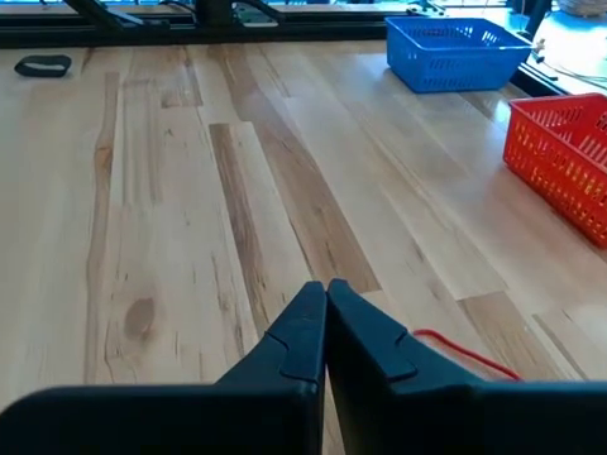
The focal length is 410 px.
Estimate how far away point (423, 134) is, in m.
0.42
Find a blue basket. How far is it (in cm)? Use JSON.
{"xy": [452, 54], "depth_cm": 46.3}
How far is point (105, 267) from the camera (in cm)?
26.9
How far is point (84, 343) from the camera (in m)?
0.23
